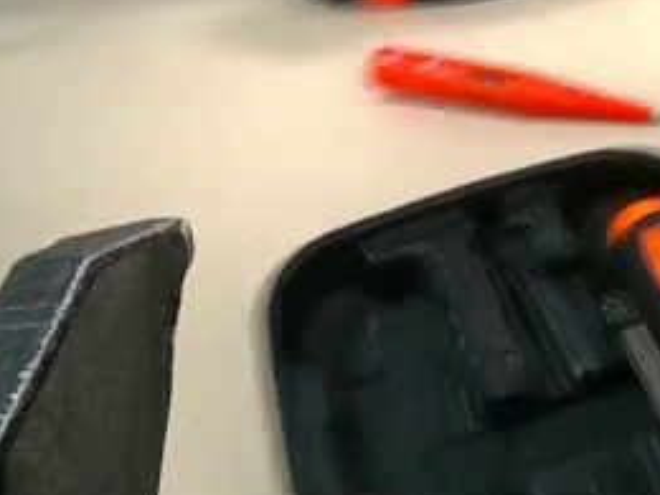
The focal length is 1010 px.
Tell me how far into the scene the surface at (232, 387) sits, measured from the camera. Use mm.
About 292 millimetres.
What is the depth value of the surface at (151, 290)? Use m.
Close to 0.092 metres.
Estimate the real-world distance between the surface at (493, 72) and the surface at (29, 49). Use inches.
Close to 7.6 inches.
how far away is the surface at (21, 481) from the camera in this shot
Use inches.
Close to 2.5 inches.
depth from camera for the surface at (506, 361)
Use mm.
266 millimetres from the camera.
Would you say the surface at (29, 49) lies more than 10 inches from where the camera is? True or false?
true
